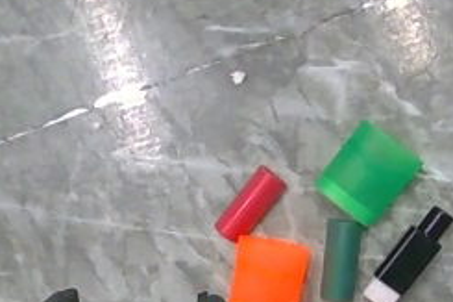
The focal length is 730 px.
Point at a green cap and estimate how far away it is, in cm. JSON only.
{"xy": [374, 167], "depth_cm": 25.9}
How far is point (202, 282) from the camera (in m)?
0.294
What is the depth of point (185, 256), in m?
0.295
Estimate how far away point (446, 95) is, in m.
0.263
